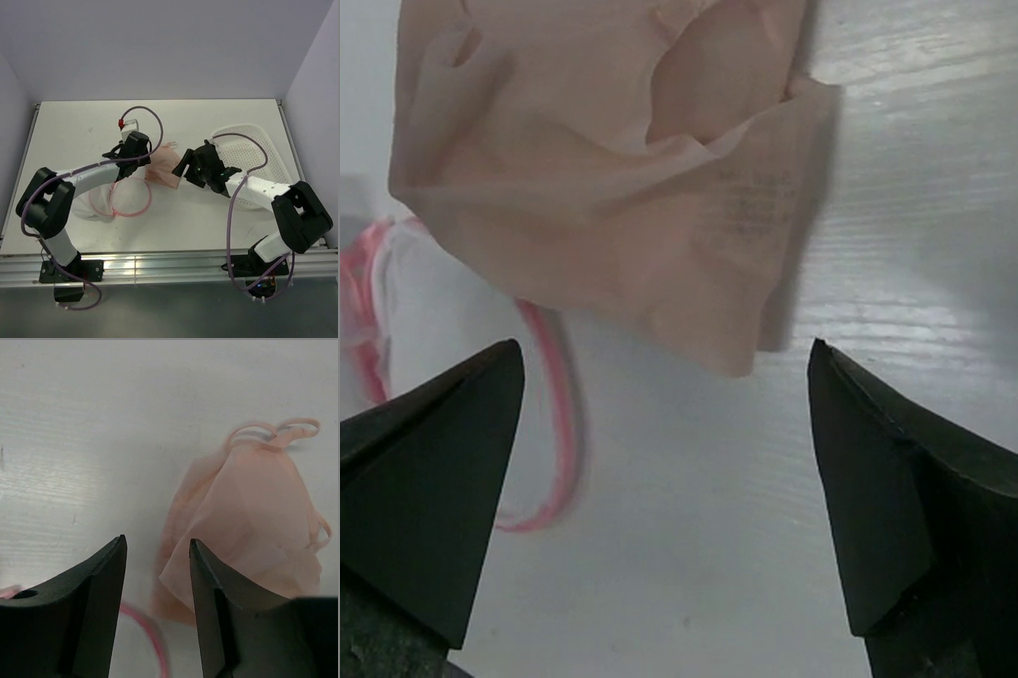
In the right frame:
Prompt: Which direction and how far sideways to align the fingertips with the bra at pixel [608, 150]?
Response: Left by 1.7 cm

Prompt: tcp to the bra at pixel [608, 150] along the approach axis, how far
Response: 5.8 cm

